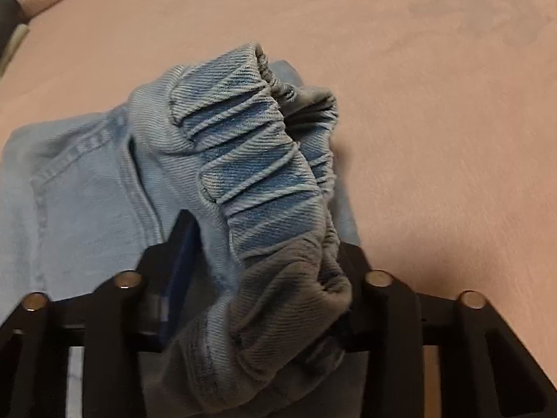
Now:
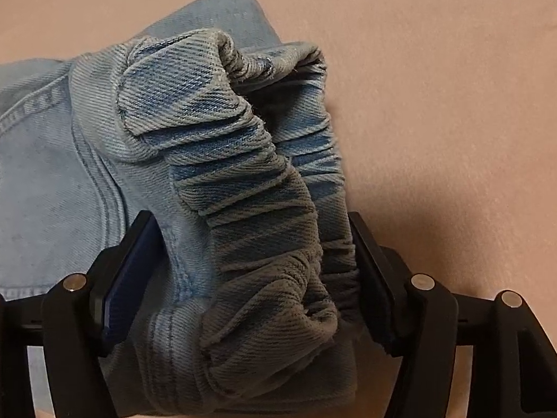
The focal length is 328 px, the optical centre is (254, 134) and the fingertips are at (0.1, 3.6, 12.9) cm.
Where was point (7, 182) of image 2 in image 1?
[55, 224]
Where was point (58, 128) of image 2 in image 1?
[105, 162]
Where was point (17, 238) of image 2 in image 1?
[66, 273]
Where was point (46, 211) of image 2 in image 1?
[91, 244]
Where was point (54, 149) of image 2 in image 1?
[101, 181]
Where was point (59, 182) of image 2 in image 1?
[103, 214]
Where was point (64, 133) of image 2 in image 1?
[110, 167]
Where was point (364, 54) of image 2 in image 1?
[389, 118]
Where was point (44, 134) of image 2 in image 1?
[93, 169]
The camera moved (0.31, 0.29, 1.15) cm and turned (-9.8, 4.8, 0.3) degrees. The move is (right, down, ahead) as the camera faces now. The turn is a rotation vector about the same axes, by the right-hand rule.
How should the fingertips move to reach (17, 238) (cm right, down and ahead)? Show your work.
Same point in image 1: (66, 273)
Lens distortion: too large to triangulate
Depth by eye ≈ 13.4 cm
Right of the camera ≈ -12.5 cm
Down from the camera ≈ 5.6 cm
Offset = (right, down, depth) - fingertips = (-12.5, 5.6, 13.4) - (0.1, 3.6, 12.9) = (-12.6, 2.0, 0.5) cm
Is that point where the fingertips would close? no
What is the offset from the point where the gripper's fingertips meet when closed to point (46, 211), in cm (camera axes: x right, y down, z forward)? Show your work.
Same point in image 1: (91, 244)
Lens distortion: too large to triangulate
Depth by eye ≈ 13.5 cm
Right of the camera ≈ -10.2 cm
Down from the camera ≈ 3.8 cm
Offset = (right, down, depth) - fingertips = (-10.2, 3.8, 13.5) - (0.1, 3.6, 12.9) = (-10.3, 0.2, 0.6) cm
Is that point where the fingertips would close? no
